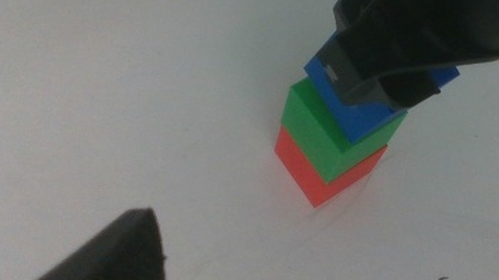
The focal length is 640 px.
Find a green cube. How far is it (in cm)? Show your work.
Position in the image: (333, 154)
Edge pixels: (282, 117), (374, 151)
Size in the image = √((374 - 282)² + (151 - 117)²) = 98 px
Actual size ≈ 6.0 cm
Depth = focal length × actual size / size in the image = 640 × 6.0 / 98 = 39.2 cm
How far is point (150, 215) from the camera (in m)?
0.117
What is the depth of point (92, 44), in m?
0.492
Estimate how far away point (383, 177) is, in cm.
47.1
